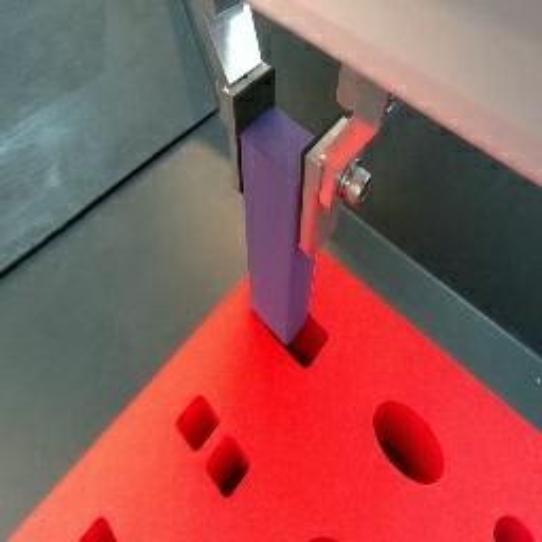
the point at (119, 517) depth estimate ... 15.9cm.
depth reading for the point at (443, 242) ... 26.2cm.
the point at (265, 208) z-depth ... 14.2cm.
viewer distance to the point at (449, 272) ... 26.5cm.
